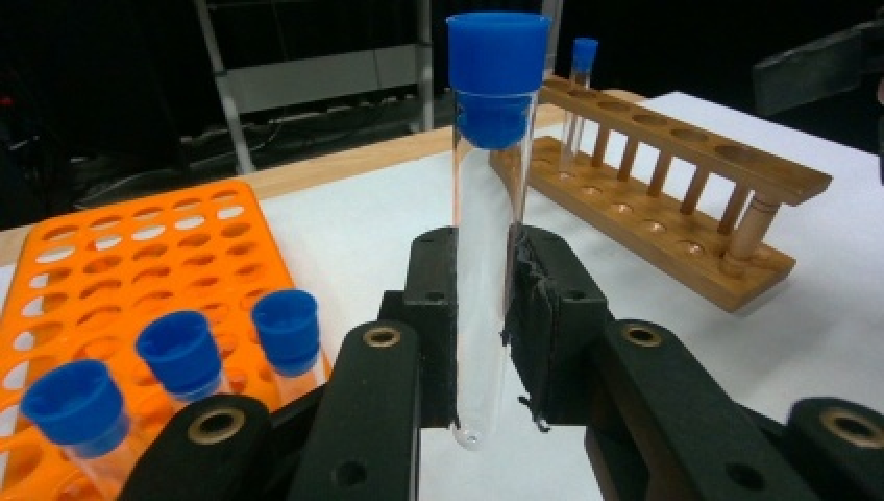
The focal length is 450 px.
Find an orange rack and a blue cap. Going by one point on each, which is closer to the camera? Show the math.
Orange rack: pixel (136, 259), depth ≈ 24.5 cm
Blue cap: pixel (284, 314), depth ≈ 11.7 cm
Depths: 11.7 < 24.5
Closer to the camera: blue cap
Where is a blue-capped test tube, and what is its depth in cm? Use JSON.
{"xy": [176, 347], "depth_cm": 11.0}
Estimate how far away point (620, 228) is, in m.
0.33
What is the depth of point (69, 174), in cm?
163.2
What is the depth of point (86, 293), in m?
0.22
